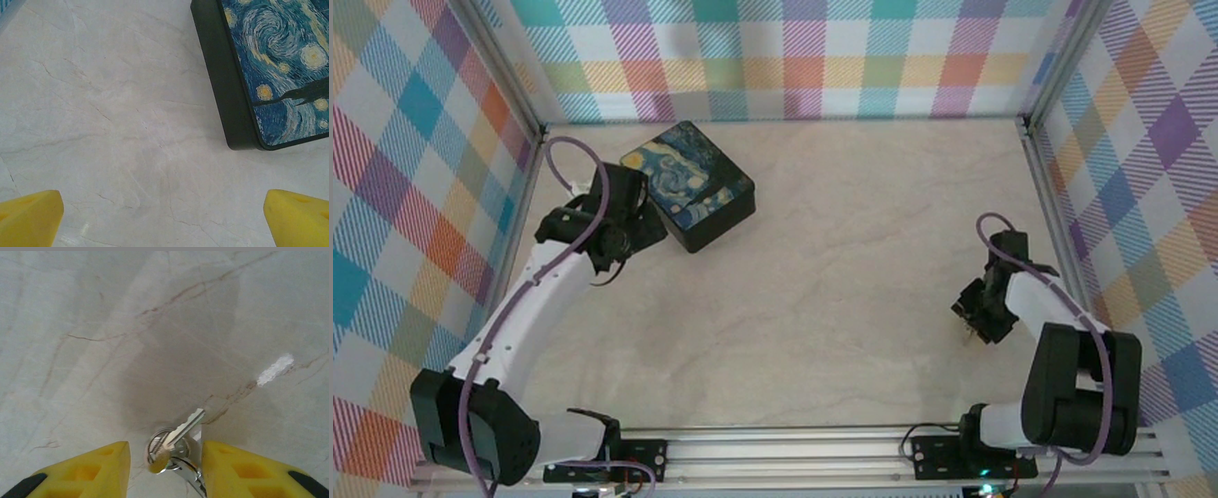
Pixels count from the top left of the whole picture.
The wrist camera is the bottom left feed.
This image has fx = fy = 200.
(1) Camera-to-pixel (21, 412) range, in cm?
Solution: 10.8 cm
(2) Determine whether pixel (26, 407) is positioned farther from the camera than pixel (265, 274). Answer yes or no.
Solution: yes
(3) What is the distance between the camera and the key at (180, 431), in cm?
Solution: 8.9 cm
(4) I'm wondering how far pixel (265, 274) is from the key at (180, 431). (Unit: cm)
Solution: 6.9 cm
(5) Estimate the camera's range to pixel (139, 431). (Unit: cm)
Solution: 10.0 cm
(6) Looking at this photo, what's the depth of pixel (159, 418), in cm?
Solution: 9.6 cm
